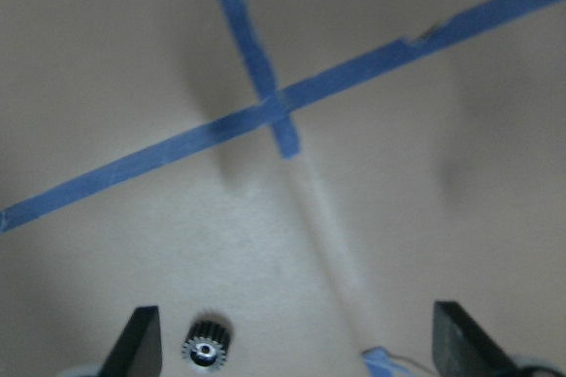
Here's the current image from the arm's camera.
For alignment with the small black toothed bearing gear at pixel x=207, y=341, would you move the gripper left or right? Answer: left
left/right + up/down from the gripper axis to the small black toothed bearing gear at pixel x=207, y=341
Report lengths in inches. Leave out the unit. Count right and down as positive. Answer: (-1.5, 1.5)
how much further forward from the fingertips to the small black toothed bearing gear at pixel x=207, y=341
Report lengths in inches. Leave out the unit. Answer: 2.0
